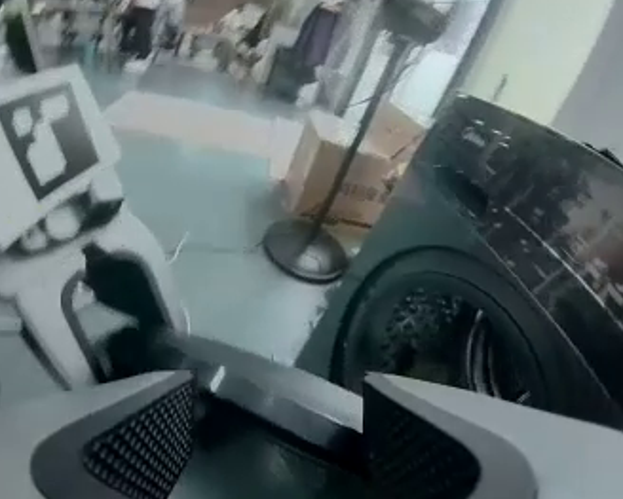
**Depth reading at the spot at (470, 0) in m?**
1.43 meters

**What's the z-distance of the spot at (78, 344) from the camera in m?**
0.13 meters

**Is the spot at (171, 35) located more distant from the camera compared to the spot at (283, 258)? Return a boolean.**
true

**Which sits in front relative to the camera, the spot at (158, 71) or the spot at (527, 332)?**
the spot at (527, 332)

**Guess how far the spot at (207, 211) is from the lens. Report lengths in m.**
1.28 meters

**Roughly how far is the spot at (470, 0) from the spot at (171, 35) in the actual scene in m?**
4.72 meters

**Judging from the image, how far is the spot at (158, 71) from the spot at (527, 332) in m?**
4.30 meters

